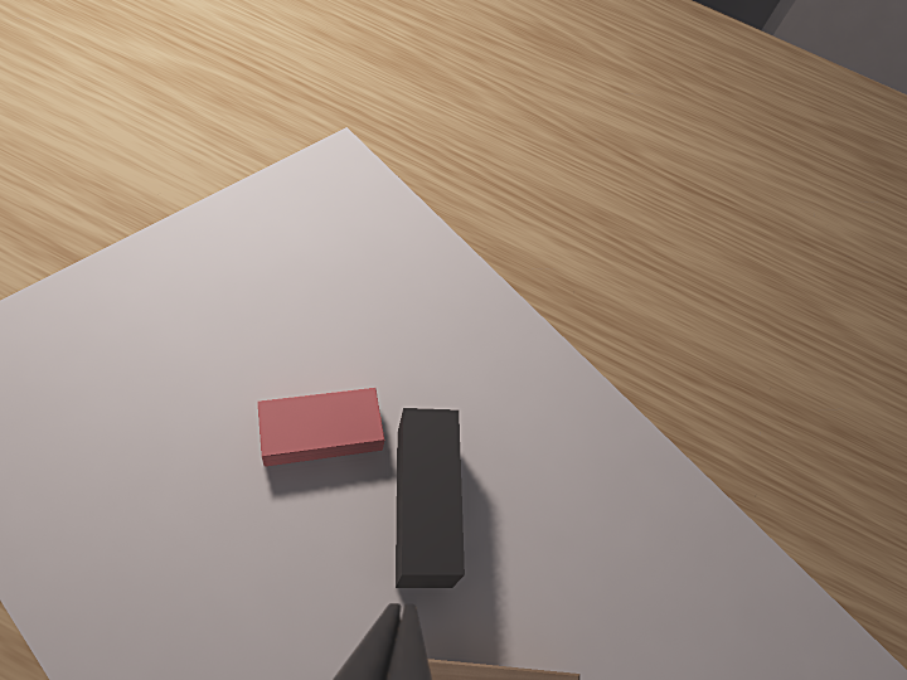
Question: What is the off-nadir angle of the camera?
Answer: 31°

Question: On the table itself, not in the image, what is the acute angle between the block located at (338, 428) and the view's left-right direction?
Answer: 12°

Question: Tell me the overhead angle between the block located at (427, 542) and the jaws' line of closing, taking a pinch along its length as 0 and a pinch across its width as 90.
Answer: 86°

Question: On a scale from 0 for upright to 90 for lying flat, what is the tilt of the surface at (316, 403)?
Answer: 90°

